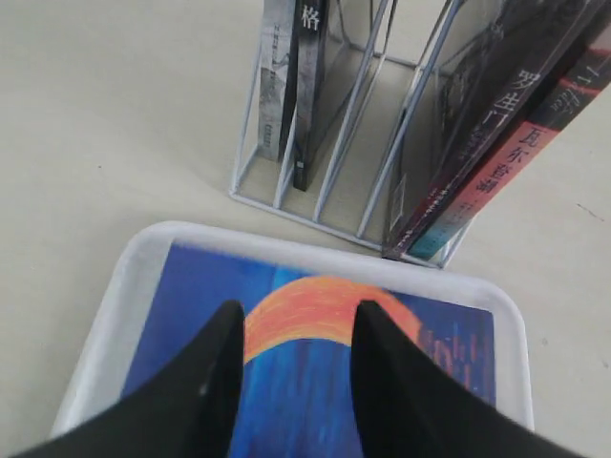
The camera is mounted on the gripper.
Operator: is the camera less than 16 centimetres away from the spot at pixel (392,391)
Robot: yes
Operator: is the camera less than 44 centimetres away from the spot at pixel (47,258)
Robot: yes
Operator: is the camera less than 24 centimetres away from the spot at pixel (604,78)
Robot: yes
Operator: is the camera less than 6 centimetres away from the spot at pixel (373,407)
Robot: no
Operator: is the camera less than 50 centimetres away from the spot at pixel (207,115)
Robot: yes
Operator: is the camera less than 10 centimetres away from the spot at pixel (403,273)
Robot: no
